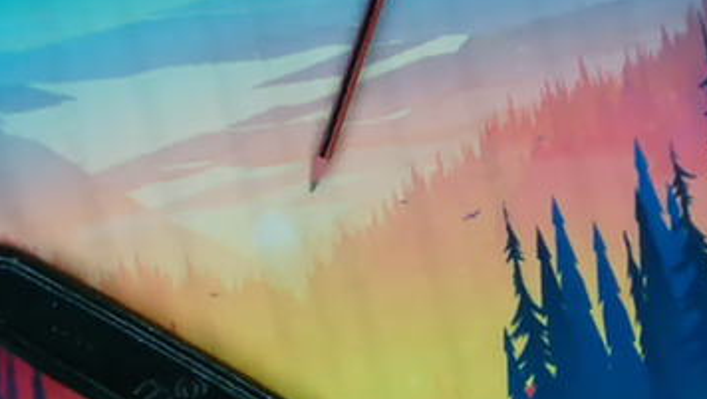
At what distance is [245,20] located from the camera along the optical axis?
17.73 inches

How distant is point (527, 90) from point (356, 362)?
6.27 inches

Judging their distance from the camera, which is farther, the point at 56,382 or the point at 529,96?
the point at 56,382

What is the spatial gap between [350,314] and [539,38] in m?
0.165

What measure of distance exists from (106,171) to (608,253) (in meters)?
0.254

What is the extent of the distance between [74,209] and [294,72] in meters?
0.132

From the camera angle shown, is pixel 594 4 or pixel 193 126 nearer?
pixel 594 4

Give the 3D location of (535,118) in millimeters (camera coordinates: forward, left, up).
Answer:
(432, -89, 40)

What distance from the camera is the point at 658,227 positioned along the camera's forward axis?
1.395 feet

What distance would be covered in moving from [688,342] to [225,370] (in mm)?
226

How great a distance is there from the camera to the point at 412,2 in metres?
0.439

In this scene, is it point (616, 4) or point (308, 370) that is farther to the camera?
point (308, 370)

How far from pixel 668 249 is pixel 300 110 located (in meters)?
0.192

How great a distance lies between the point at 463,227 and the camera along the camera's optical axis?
0.439 metres

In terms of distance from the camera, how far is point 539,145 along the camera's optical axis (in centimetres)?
43.2

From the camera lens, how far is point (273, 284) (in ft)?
1.490

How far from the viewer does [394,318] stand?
1.463 feet

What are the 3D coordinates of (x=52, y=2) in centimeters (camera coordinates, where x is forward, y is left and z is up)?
(46.4, 15.1, 9.9)

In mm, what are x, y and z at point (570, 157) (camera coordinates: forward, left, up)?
(430, -106, 20)

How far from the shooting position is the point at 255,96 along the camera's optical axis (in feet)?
1.480

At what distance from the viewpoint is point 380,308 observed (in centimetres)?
44.7
